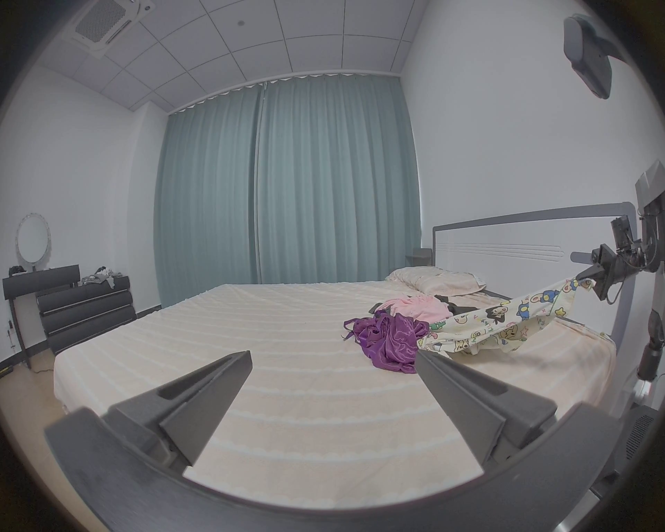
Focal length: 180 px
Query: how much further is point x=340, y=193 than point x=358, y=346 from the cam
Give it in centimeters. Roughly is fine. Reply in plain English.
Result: I'd say 119cm.
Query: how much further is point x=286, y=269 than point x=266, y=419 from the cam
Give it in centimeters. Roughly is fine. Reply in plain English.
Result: I'd say 154cm.
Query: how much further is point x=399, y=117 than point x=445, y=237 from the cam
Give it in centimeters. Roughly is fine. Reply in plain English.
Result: I'd say 33cm.
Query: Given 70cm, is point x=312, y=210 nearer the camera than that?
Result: no
